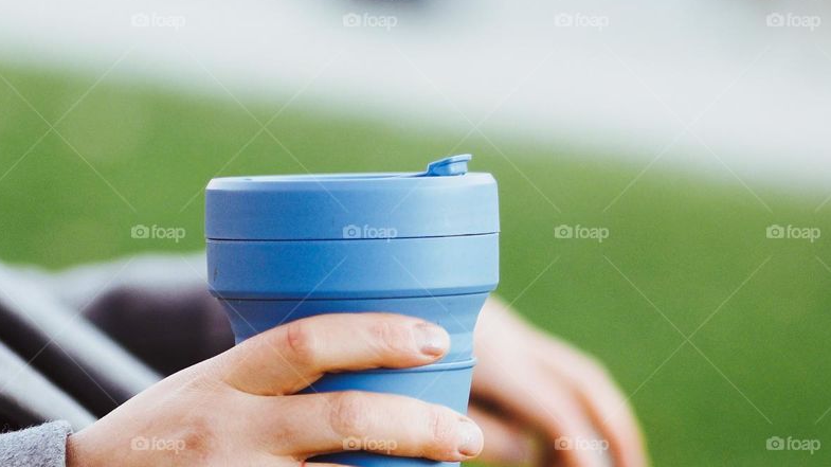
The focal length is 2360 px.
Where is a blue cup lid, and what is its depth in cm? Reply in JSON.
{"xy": [350, 204], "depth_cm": 75.4}
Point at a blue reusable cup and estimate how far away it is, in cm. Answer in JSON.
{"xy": [363, 274], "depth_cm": 76.1}
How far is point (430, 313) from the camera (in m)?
0.777
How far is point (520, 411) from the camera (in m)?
1.120
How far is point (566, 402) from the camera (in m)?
1.134
